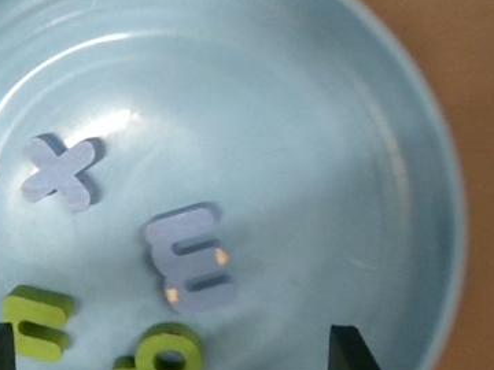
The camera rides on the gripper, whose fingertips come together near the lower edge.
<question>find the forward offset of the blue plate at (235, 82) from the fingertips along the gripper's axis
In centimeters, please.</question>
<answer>2.3 centimeters</answer>
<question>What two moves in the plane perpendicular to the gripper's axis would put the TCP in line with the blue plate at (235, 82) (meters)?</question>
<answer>Right 0.021 meters and up 0.085 meters</answer>
